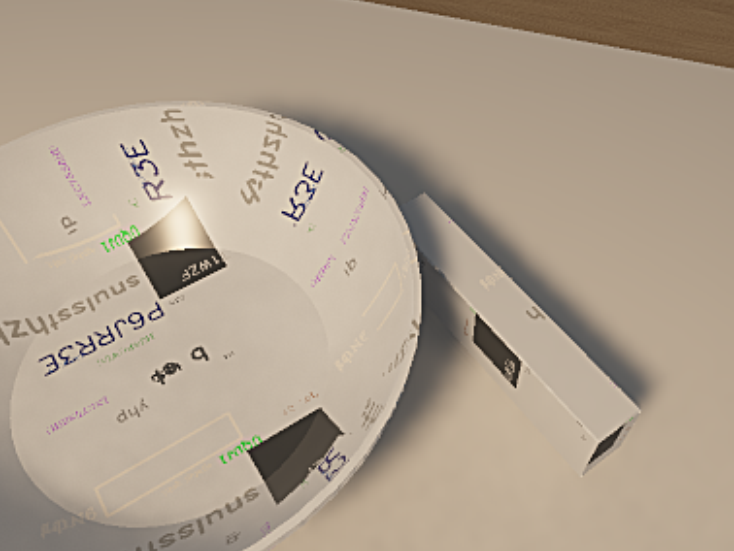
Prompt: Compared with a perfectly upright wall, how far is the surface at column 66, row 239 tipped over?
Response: about 44°

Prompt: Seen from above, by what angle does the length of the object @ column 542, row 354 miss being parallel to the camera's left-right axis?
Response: about 56°

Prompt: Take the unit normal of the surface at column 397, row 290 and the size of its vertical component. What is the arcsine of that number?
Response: about 27°

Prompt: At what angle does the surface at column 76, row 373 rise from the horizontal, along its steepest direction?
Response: about 0°

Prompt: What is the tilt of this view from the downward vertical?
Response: about 36°

